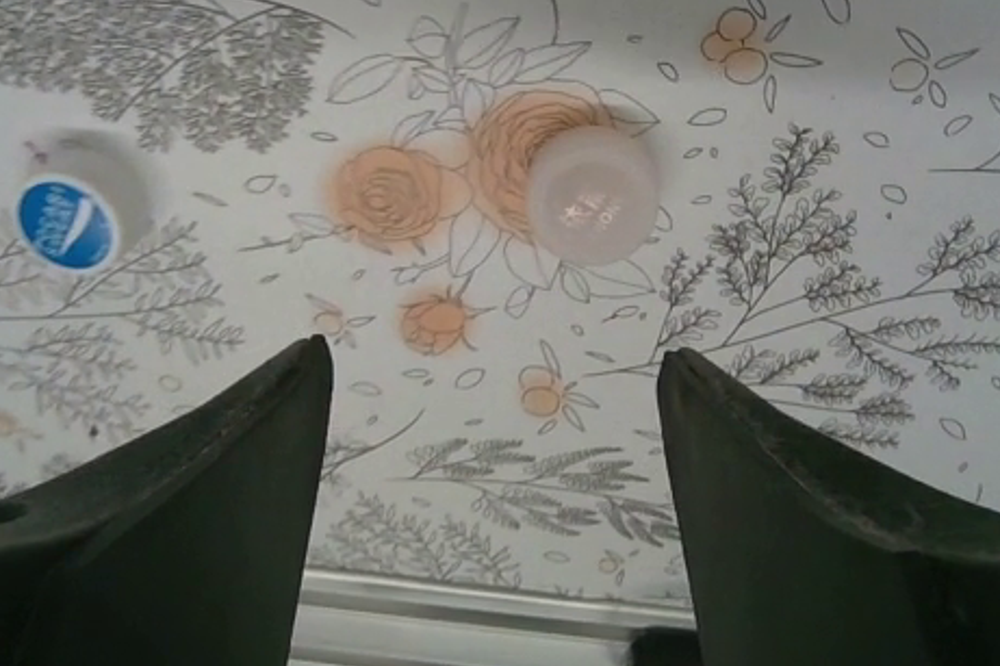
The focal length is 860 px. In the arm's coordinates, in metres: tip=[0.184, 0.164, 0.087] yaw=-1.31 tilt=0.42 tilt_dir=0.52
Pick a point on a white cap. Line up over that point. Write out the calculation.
White cap: pixel (593, 178)
Spot straight below the gripper: (527, 215)
Offset right in the image ≈ 0.015 m
Offset up in the image ≈ 0.010 m
Image right, in the arm's axes = (cos(yaw), sin(yaw)) = (cos(-1.31), sin(-1.31)) = (0.258, -0.966)
Image up, in the arm's axes = (-sin(yaw), cos(yaw)) = (0.966, 0.258)
Move = offset right * image right + offset up * image up = 0.015 * (0.258, -0.966) + 0.010 * (0.966, 0.258) = (0.014, -0.012) m
Goal = tip + move = (0.184, 0.164) + (0.014, -0.012) = (0.198, 0.152) m
Length of the move = sqrt(0.014^2 + (-0.012)^2) = 0.018 m
Lined up to begin with (within 0.02 m)? 0.018 < 0.02, so yes
